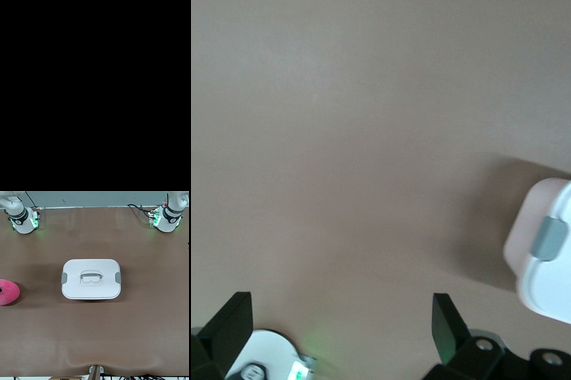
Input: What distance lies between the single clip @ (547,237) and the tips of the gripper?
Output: ~40.4 cm
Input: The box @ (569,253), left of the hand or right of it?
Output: right
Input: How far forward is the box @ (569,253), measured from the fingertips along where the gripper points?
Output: ~29.4 cm
